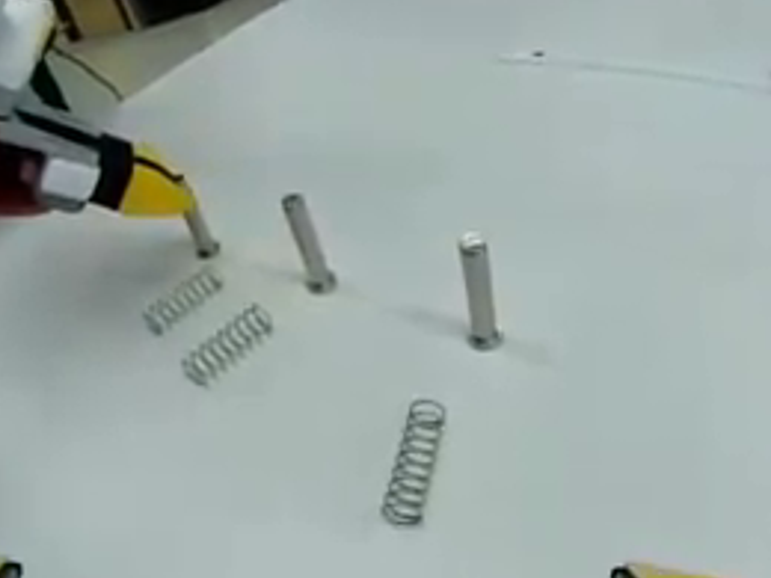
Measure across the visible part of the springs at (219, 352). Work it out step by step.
Real span ~ 5.6 cm
Endpoints: (187, 378), (266, 315)
Span in the image = sqrt((266 - 187)**2 + (378 - 315)**2) = 101 px
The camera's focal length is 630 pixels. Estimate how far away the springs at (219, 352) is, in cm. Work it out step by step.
Distance = focal length * real span / span in the image = 630 * 5.6 / 101 = 34.9 cm
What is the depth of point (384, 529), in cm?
23.2
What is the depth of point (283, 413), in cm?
29.2
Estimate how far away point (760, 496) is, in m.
0.184
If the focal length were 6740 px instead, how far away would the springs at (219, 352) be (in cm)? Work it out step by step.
Distance = focal length * real span / span in the image = 6740 * 5.6 / 101 = 373.7 cm
